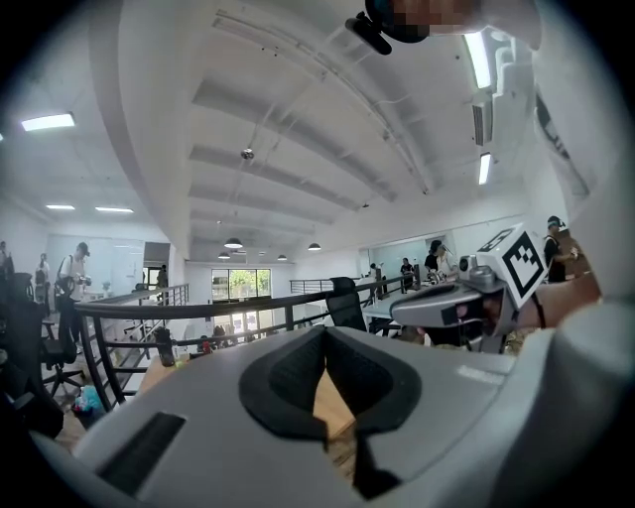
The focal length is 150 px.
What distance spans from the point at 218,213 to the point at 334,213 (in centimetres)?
467.5

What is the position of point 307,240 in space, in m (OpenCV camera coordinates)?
(-0.589, -0.602, 7.360)

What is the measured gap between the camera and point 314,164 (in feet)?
11.021

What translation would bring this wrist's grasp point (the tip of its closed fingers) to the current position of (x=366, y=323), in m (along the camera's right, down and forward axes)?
(0.558, 0.796, 1.531)

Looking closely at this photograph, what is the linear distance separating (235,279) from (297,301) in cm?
607.5

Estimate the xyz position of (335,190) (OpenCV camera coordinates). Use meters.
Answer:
(0.550, -2.021, 4.669)

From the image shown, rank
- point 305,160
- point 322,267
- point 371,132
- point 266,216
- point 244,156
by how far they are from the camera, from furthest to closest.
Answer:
point 322,267 > point 266,216 > point 305,160 > point 371,132 > point 244,156

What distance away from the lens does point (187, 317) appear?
0.723 metres

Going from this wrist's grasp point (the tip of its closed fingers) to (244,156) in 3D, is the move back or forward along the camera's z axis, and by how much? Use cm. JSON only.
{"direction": "forward", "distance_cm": 170.1}

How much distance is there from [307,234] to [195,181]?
16.970 feet

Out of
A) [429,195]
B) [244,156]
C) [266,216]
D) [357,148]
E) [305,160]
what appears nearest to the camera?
[244,156]

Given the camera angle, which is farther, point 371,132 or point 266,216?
point 266,216

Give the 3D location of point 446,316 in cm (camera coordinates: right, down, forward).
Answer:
(13.6, 6.7, 12.4)

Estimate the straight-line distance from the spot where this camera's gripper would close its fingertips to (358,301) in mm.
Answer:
1541

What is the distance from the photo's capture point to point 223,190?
13.134 ft

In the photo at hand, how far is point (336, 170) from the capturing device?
3.611m

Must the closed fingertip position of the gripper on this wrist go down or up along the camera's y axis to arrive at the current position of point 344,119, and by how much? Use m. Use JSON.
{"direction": "up", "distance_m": 2.385}

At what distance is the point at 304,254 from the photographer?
7.345 metres

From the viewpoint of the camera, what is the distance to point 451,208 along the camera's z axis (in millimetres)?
3468

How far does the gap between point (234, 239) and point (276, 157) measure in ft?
8.432

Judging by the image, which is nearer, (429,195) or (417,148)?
(417,148)

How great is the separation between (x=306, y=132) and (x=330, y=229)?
4462mm

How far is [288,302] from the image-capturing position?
1233mm

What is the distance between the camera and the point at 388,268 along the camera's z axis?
5.692 m

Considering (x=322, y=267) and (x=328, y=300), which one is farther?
(x=322, y=267)

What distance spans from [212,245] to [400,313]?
7899 mm

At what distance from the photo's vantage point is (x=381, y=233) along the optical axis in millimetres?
5139
